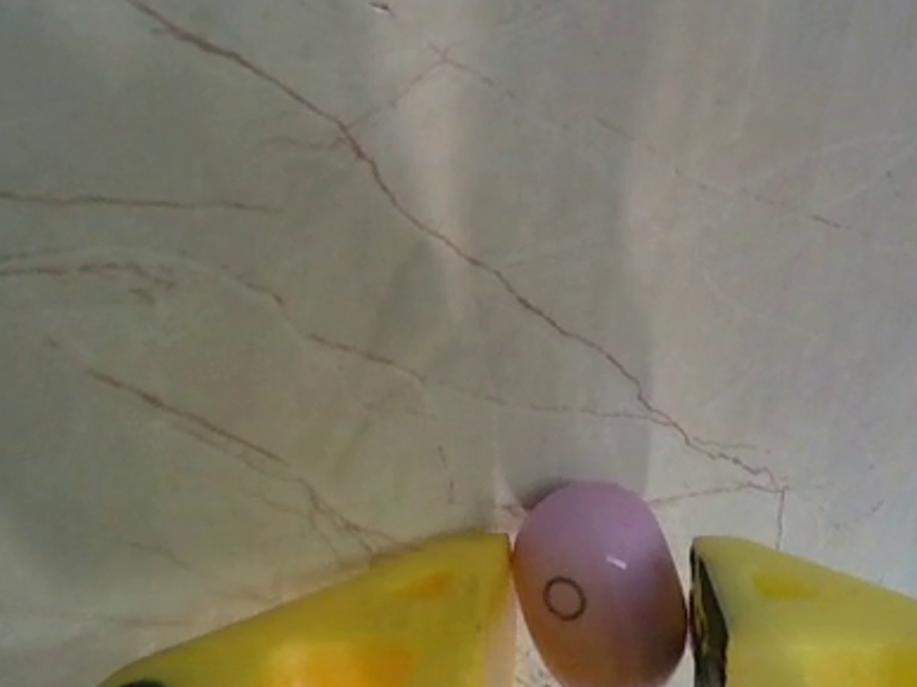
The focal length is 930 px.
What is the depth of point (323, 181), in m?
0.07
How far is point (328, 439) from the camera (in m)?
0.08
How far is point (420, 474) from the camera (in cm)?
8.5
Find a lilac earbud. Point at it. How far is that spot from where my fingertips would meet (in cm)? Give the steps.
Where the fingertips would meet: at (603, 584), depth ≈ 9.3 cm
Lilac earbud: at (595, 593), depth ≈ 8.6 cm
Forward = object depth - fingertip depth = 8.6 - 9.3 = -0.7 cm
Right of the fingertips ≈ -0.1 cm
Down from the fingertips ≈ -0.2 cm
Total distance = sqrt(forward^2 + right^2 + down^2) = sqrt((-0.7)^2 + (-0.1)^2 + (-0.2)^2) = 0.7 cm
